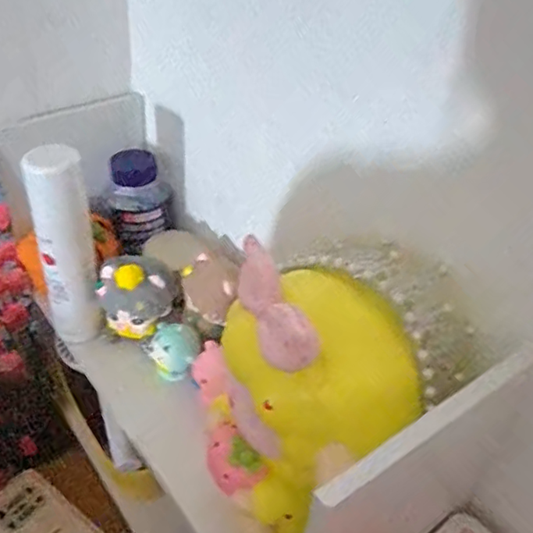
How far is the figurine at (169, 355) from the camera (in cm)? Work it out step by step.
Endpoints: (173, 322), (173, 381)
Physical size ≈ 5.0 cm
Apparent size = 381 − 322 = 59 px
Focal length ≈ 570 px
Depth = focal length × physical size ÷ apparent size = 570 × 5.0 ÷ 59 = 48.3 cm
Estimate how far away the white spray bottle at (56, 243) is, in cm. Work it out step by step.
Endpoints: (47, 144), (82, 342)
Physical size ≈ 16.6 cm
Apparent size = √((82 − 47)² + (342 − 144)²) = 201 px
Depth = focal length × physical size ÷ apparent size = 570 × 16.6 ÷ 201 = 47.1 cm
